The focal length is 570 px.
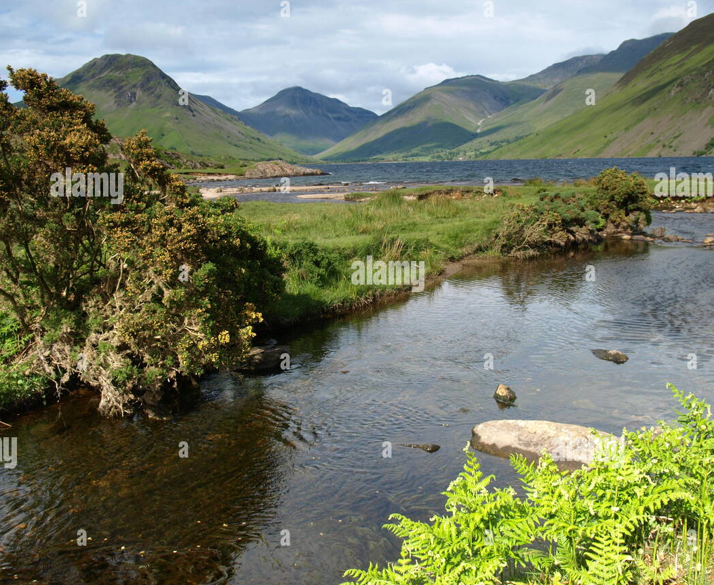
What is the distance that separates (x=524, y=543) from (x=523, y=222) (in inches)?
1580

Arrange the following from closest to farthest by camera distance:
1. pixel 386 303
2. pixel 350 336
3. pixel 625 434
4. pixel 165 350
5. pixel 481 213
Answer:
pixel 625 434, pixel 165 350, pixel 350 336, pixel 386 303, pixel 481 213

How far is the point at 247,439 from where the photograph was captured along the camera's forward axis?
49.3ft

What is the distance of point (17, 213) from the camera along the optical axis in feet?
52.3

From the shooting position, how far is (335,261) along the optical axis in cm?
3053

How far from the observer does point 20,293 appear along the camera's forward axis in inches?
695

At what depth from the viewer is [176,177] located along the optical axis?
57.9 feet

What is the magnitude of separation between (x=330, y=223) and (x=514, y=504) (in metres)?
35.6

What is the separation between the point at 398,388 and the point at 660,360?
9274 millimetres

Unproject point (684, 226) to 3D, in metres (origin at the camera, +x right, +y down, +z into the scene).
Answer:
(30.47, -6.13, 51.74)

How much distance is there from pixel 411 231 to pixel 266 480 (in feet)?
104

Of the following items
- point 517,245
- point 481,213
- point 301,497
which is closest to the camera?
point 301,497

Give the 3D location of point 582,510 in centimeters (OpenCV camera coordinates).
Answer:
(263, 254, 646)

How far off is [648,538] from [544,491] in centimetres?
152

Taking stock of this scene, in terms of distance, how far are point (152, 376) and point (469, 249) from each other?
30.5 meters

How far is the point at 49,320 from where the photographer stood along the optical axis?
17.1 metres

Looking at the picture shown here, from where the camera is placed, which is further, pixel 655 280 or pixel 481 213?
pixel 481 213

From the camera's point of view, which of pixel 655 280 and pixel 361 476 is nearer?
pixel 361 476

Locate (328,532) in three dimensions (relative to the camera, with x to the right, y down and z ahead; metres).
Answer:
(-0.55, 4.62, 10.93)

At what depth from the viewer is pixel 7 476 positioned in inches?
531

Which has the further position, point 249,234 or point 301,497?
point 249,234

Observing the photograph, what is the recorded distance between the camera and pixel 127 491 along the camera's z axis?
41.3ft

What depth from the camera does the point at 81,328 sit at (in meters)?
17.3
